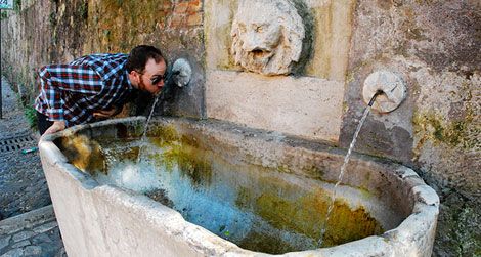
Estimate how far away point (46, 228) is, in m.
2.50
